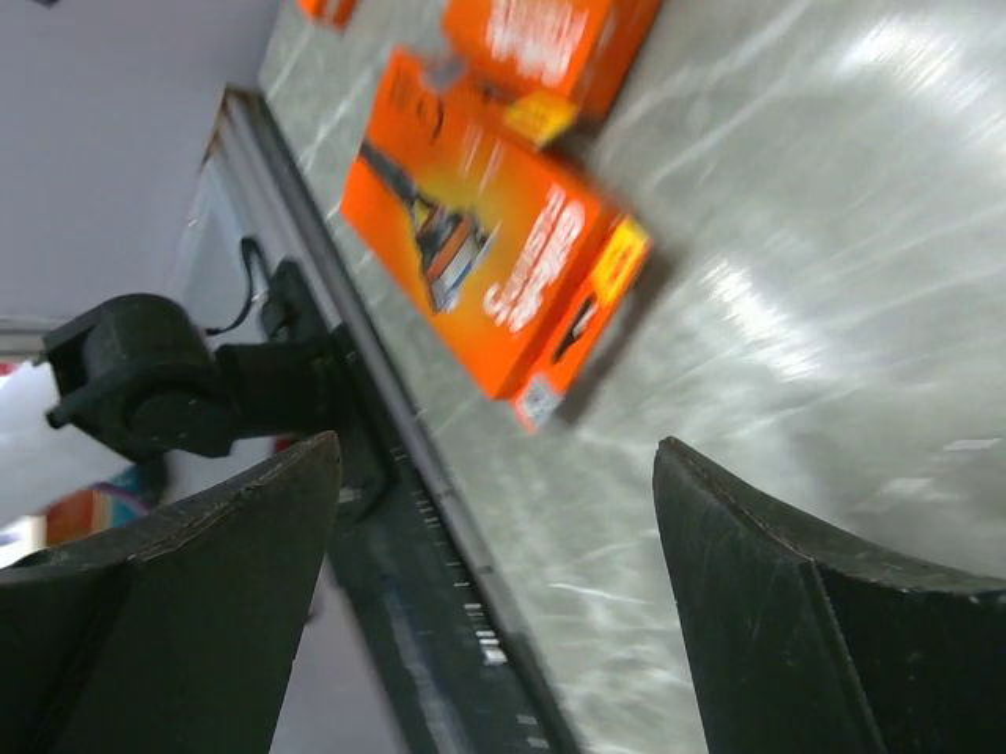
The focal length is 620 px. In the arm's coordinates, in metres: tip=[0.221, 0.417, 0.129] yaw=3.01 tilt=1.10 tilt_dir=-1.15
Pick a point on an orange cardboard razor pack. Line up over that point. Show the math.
Orange cardboard razor pack: at (508, 250)
Where the gripper would land: (727, 420)
Error right in the picture ≈ -0.089 m
Error up in the picture ≈ 0.071 m
Picture right, in the arm's axes = (cos(yaw), sin(yaw)) = (cos(3.01), sin(3.01)) = (-0.991, 0.131)
Picture up, in the arm's axes = (-sin(yaw), cos(yaw)) = (-0.131, -0.991)
Move = error right × picture right + error up × picture up = -0.089 × (-0.991, 0.131) + 0.071 × (-0.131, -0.991) = (0.079, -0.082) m
Target = tip + move = (0.221, 0.417) + (0.079, -0.082) = (0.300, 0.335) m
Distance to move = √(0.079² + (-0.082)²) = 0.114 m
Already lined up (within 0.02 m)? 0.114 ≥ 0.02, so no
